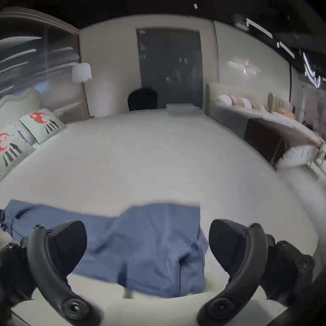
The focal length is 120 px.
As the crow flies, the spot at pixel 53,146 to the T-shirt at 144,242 is 83.7 cm.
The camera's distance to the T-shirt at 144,242 comes out to 18.8 cm.
Of the spot at pixel 99,128 and the spot at pixel 96,200, the camera is farther from the spot at pixel 99,128.
The camera sees the spot at pixel 56,184 at a depth of 29.5 cm.
Seen from the camera, the spot at pixel 53,146 lies at a depth of 57.5 cm.
